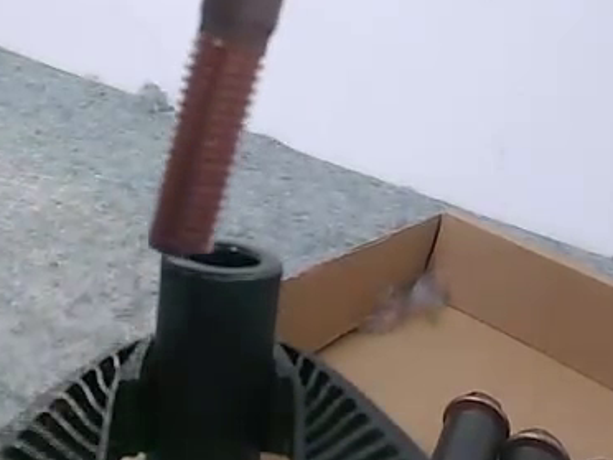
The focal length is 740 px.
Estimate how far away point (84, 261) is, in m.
0.331
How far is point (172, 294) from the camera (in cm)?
10.9
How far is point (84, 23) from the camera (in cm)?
58.8
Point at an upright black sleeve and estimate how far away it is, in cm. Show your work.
Pixel: (213, 302)
Edge pixels: (146, 363), (274, 371)
Size in pixels = √((274 − 146)² + (371 − 363)²) = 128 px
Actual size ≈ 2.0 cm
Distance = focal length × actual size / size in pixels = 740 × 2.0 / 128 = 11.6 cm
